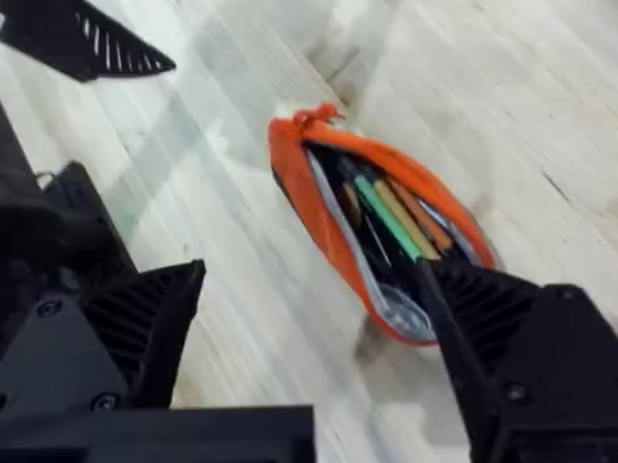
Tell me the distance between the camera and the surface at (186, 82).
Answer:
21.0 inches
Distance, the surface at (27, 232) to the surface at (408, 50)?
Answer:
15.6 inches
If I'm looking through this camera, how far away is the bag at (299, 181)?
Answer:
15.5 inches
